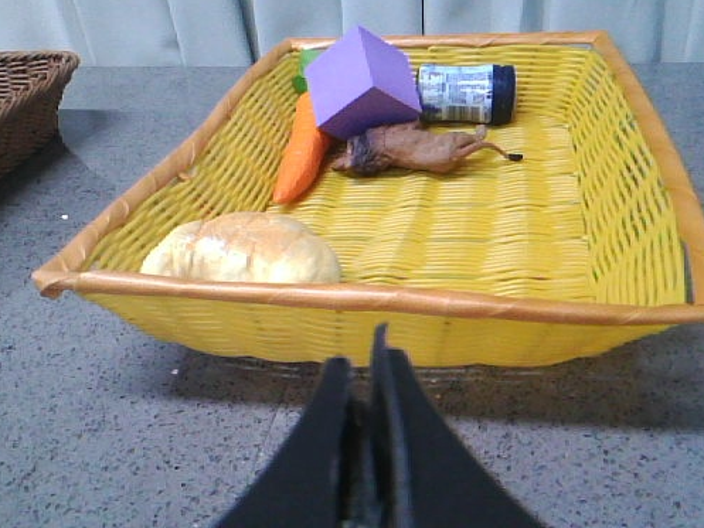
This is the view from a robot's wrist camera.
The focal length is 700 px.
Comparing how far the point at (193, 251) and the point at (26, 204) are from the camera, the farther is the point at (26, 204).
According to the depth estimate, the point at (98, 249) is 0.341 metres from the camera.
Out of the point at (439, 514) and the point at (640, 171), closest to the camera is the point at (439, 514).
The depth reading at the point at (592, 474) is 0.298 metres.
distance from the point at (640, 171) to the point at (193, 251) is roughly 0.242 metres
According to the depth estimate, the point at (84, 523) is 0.299 metres from the camera.
